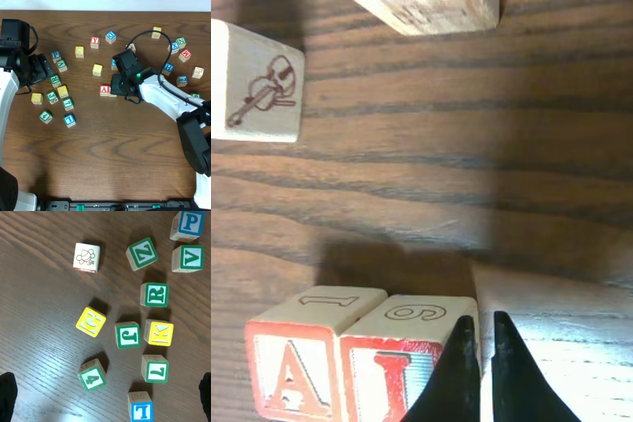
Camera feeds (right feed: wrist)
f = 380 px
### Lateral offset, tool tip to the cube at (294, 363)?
Left 4.8 centimetres

